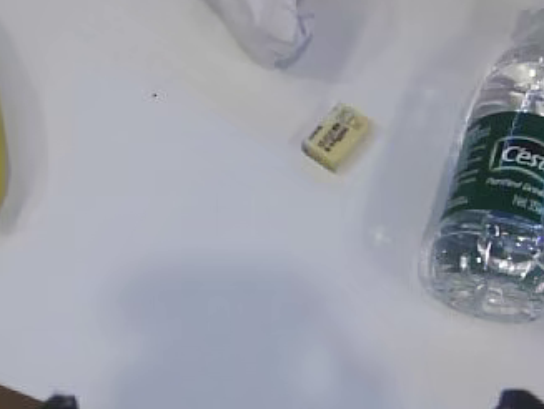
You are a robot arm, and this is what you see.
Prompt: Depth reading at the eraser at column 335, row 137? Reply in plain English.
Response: That's 420 mm.

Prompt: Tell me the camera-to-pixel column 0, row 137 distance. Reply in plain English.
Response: 419 mm, roughly.

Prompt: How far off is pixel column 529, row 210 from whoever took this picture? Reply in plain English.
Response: Close to 345 mm.

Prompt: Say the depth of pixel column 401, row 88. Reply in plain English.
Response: Somewhere near 446 mm.

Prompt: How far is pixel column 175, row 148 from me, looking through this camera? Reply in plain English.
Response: Approximately 433 mm.

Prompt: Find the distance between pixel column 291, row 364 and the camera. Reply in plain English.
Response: Roughly 378 mm.

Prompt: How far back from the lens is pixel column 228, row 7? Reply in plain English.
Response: Around 427 mm.

